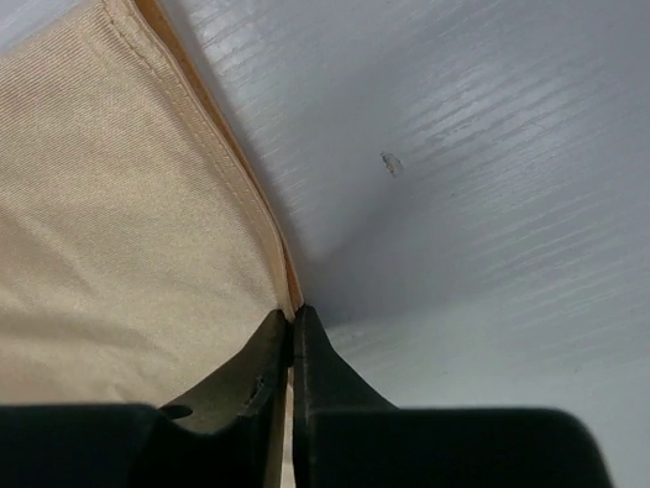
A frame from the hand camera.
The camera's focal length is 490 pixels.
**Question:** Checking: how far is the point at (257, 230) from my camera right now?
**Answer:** The point at (257, 230) sits about 5 in away.

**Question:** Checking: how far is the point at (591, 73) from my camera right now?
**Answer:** The point at (591, 73) sits about 4 in away.

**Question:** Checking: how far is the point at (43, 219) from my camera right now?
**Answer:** The point at (43, 219) sits about 5 in away.

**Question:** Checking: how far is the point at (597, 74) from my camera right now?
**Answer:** The point at (597, 74) sits about 4 in away.

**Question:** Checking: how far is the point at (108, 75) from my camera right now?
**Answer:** The point at (108, 75) sits about 5 in away.

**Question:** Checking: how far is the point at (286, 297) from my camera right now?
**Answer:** The point at (286, 297) sits about 6 in away.

